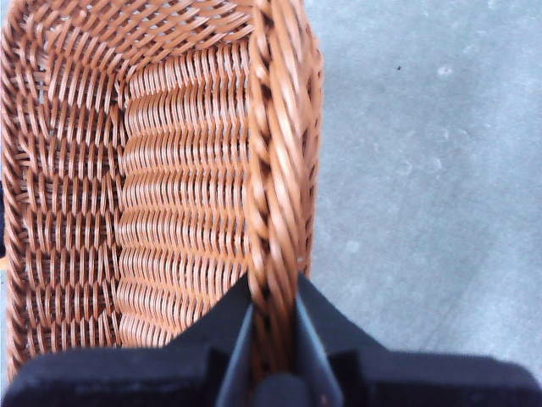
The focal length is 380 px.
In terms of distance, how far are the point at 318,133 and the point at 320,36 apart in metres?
0.295

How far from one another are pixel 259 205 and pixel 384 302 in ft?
0.811

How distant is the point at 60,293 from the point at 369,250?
0.755ft

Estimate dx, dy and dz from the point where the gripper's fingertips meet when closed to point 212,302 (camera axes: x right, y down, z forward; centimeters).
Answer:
(-3.2, 2.3, 5.3)

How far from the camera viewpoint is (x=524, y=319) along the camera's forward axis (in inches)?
11.49

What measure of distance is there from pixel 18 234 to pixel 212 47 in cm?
14.3

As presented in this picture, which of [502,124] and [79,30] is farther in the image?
[502,124]

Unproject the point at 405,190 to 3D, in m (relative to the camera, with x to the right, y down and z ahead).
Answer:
(0.111, -0.010, 0.335)

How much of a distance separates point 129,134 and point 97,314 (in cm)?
11.2

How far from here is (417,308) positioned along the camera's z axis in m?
0.308

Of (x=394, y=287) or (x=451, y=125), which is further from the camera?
(x=451, y=125)

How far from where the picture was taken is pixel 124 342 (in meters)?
0.228

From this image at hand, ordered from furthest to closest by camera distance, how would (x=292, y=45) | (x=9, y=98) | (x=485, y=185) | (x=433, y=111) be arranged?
(x=433, y=111), (x=485, y=185), (x=9, y=98), (x=292, y=45)

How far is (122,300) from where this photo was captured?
233mm

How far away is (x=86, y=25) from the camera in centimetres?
20.3

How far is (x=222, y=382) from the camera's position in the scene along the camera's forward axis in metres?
0.075

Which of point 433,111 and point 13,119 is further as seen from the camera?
point 433,111

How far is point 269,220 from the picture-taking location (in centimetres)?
9.9

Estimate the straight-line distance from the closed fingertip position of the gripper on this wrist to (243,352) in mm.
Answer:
42

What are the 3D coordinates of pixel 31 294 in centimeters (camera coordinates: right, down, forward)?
(-13.2, 5.0, 20.6)

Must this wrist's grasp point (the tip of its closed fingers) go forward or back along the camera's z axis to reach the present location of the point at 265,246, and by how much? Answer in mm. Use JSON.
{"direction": "back", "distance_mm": 34}

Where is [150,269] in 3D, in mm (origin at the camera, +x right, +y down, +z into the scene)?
(-73, 38, 219)

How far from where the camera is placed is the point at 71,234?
222 mm

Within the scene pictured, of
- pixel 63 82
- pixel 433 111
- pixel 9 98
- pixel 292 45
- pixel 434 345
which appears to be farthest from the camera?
pixel 433 111

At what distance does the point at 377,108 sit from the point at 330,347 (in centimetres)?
31.4

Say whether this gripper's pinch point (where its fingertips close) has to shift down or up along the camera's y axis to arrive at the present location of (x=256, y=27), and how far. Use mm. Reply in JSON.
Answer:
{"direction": "up", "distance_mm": 72}

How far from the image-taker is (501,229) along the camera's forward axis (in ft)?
1.021
